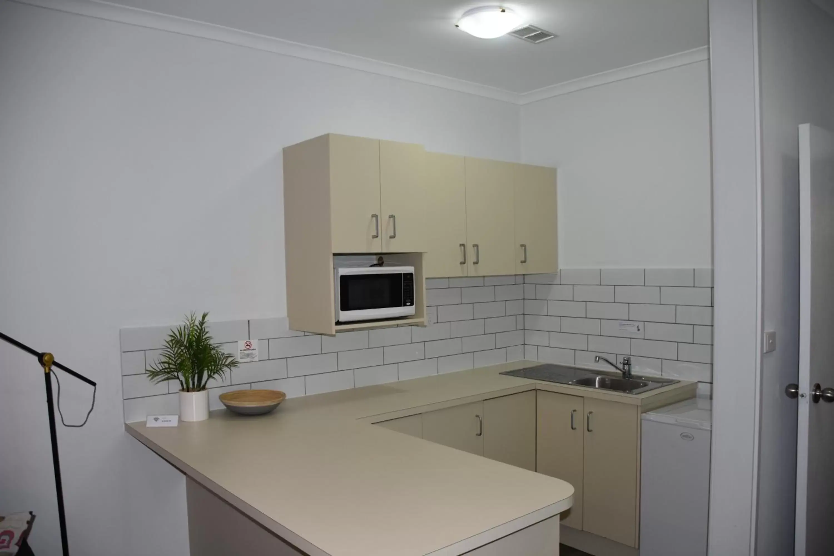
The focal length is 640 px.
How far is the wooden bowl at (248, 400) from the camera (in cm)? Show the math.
Edges: (219, 398), (285, 398)
Physical span ≈ 30.5 cm
Span in pixels = 285 - 219 = 66 px
Depth = focal length × physical span / span in pixels = 640 × 30.5 / 66 = 295.8 cm
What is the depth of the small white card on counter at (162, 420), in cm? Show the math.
Edges: (146, 421), (178, 421)
Physical span ≈ 14.1 cm
Span in pixels = 178 - 146 = 32 px
Depth = focal length × physical span / span in pixels = 640 × 14.1 / 32 = 282.0 cm
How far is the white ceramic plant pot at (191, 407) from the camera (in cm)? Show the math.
Edges: (193, 391), (193, 422)
Physical span ≈ 13.3 cm
Span in pixels = 422 - 391 = 31 px
Depth = focal length × physical span / span in pixels = 640 × 13.3 / 31 = 274.6 cm
